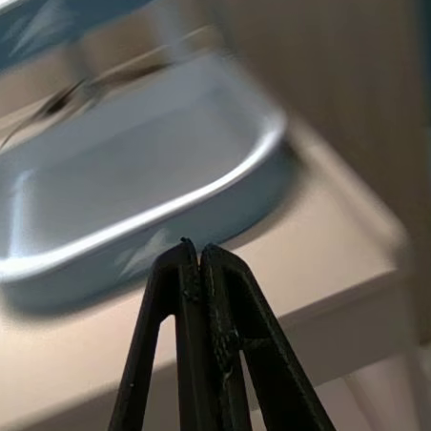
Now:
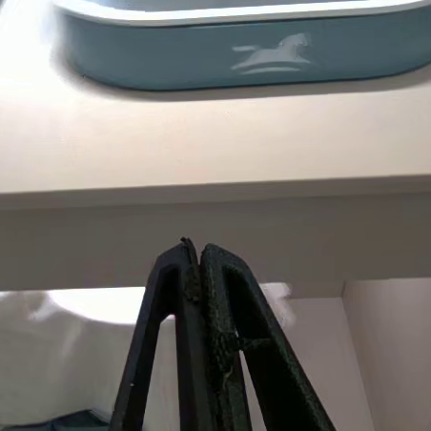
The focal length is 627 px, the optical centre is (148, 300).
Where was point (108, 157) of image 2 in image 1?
[45, 383]
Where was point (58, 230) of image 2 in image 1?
out of view
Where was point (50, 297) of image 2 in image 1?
out of view
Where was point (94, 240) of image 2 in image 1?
out of view
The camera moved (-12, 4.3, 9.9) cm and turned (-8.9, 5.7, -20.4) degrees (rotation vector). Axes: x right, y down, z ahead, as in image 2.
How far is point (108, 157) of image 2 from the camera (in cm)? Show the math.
Same point in image 1: (45, 383)
Lens distortion: small
Corrected for the turn = (45, 383) rotated by (8.9, -5.7, 20.4) degrees = (-24, 235)
Disparity in x = -24 - 108 = -132 px
Pixels from centre = -24 - 148 = -172 px
Depth = (focal length * move right - pixels from centre * move ahead) / disparity = (627 * (-12) - (-172) * 9.9) / (-132) = (-7524 - (-1702.8)) / (-132) = -5821.2 / (-132) = 44.1 cm
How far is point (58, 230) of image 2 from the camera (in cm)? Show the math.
Same point in image 1: out of view, so can't triangulate
Depth by eye ≈ 43.9 cm
